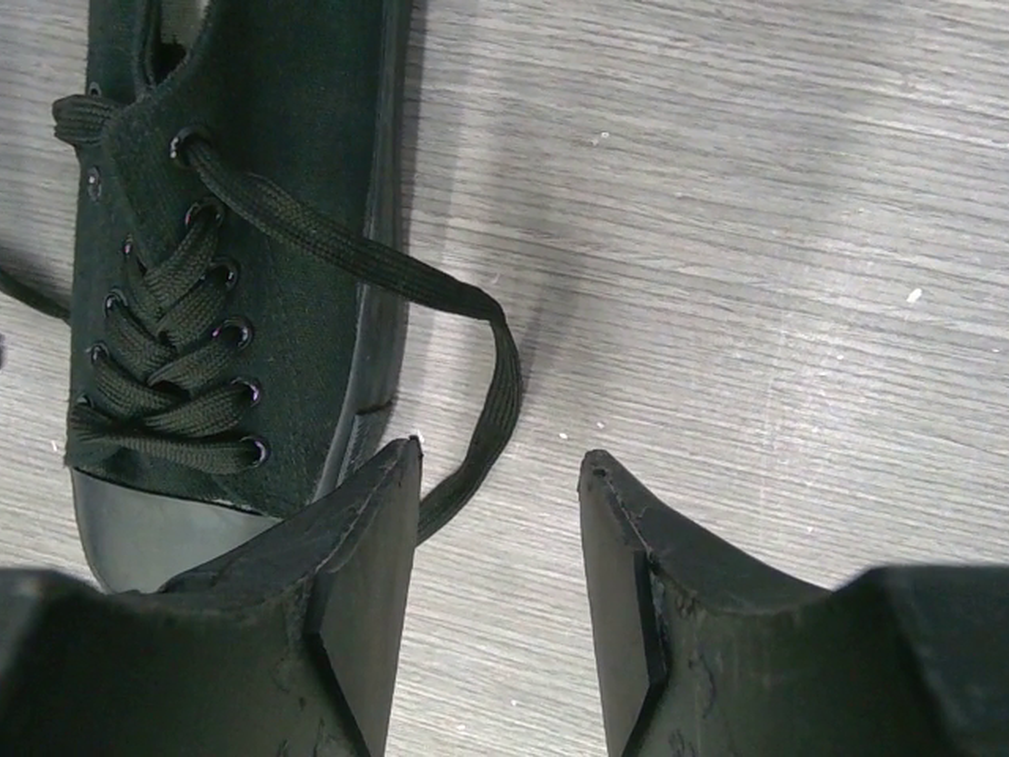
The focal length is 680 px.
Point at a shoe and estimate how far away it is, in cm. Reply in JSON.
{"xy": [248, 283], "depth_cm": 16.2}
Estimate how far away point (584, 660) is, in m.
0.230
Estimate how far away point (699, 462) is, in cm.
20.4
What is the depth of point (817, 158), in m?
0.176
